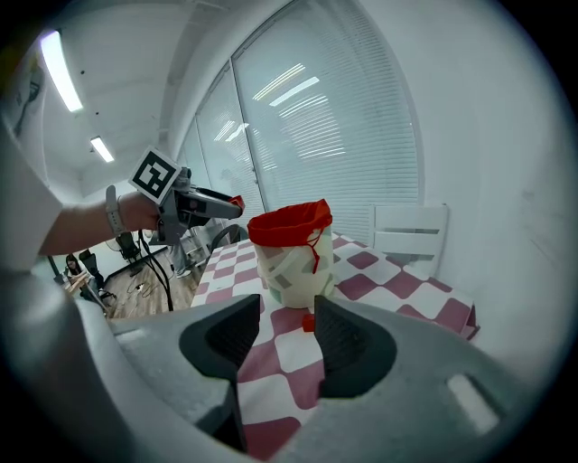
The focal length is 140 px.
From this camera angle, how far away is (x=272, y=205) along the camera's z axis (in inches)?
44.29

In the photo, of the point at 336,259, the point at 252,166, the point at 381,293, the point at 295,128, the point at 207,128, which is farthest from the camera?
the point at 207,128

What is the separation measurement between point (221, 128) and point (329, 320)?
1.70 meters

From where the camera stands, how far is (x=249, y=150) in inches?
40.07

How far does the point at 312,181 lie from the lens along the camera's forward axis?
815mm

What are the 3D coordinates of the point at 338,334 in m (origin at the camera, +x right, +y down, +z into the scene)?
(0.033, 0.070, 0.074)

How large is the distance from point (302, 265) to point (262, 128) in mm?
1054

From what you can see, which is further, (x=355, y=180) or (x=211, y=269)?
(x=355, y=180)

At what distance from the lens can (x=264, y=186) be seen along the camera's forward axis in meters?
1.09

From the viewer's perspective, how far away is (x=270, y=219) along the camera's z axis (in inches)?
14.25

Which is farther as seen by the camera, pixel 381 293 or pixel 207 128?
pixel 207 128

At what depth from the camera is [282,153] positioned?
866mm

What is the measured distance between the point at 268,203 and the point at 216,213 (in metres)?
0.95

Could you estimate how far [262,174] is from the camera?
3.455ft

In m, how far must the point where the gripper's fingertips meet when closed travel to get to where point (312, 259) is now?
0.14

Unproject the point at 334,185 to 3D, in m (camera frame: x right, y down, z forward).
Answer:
(0.265, -0.246, 0.736)

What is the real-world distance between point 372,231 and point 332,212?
10.79 inches

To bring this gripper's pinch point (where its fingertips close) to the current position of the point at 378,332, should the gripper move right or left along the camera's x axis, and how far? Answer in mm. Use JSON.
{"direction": "right", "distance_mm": 52}

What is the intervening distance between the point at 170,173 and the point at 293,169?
804 millimetres

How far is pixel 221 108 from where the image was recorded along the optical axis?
1.03 meters

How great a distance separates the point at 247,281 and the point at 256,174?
922 mm

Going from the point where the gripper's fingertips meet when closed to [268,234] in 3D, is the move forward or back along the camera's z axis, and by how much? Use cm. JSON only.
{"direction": "forward", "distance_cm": 11.9}

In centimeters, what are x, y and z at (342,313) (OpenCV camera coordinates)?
(3.5, 5.4, 7.5)

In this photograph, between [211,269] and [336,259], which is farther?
[211,269]

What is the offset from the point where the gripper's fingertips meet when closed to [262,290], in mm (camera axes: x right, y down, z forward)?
(-64, 118, 248)

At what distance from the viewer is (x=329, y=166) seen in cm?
71.0

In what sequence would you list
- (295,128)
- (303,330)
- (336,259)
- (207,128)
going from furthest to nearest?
(207,128) → (295,128) → (336,259) → (303,330)
